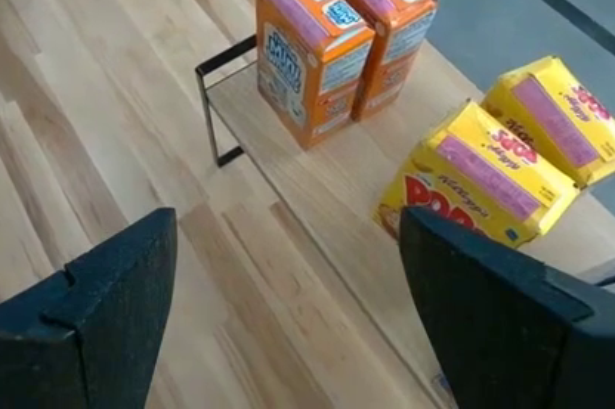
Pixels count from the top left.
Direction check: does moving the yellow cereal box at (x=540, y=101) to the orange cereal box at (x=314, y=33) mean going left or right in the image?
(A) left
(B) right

A

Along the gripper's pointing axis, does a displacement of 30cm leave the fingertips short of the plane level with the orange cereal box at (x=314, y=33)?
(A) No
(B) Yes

A

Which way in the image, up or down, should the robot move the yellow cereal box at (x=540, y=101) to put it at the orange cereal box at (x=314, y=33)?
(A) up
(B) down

A

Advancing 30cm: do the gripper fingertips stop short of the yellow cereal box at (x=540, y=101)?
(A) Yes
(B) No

B

